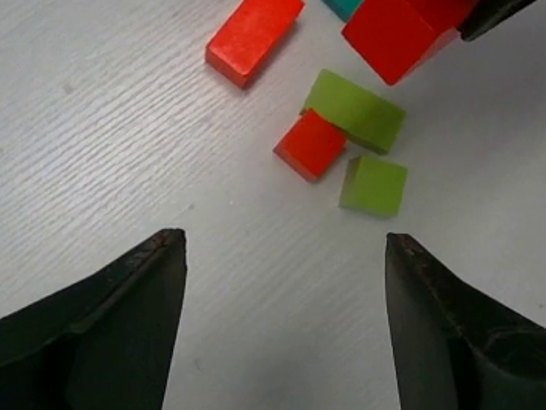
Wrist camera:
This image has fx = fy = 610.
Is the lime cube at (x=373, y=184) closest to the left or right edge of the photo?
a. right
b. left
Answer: a. right
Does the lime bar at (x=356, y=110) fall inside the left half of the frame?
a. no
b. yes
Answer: a. no
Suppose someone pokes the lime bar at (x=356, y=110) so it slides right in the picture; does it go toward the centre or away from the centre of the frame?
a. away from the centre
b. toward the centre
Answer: a. away from the centre
